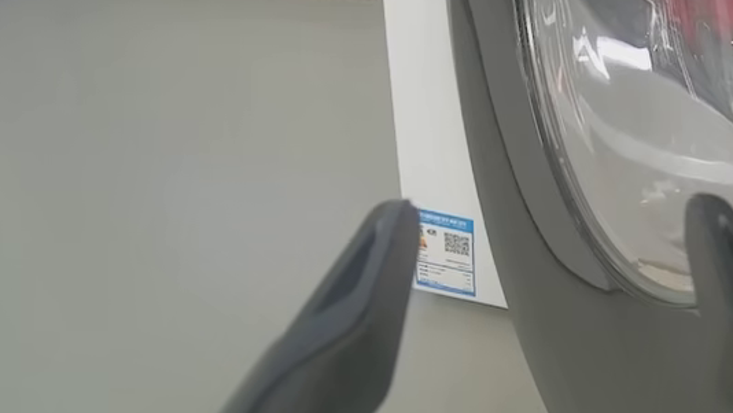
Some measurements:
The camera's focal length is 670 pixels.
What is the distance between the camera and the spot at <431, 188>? Approx. 63.6 cm
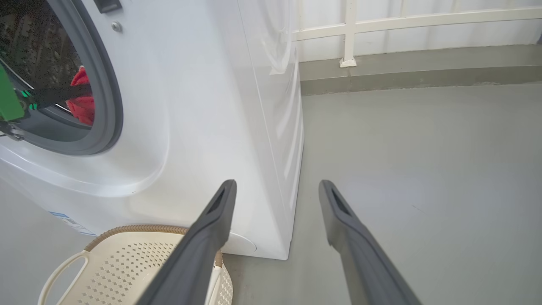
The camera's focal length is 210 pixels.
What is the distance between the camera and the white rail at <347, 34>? Approx. 88.7 cm
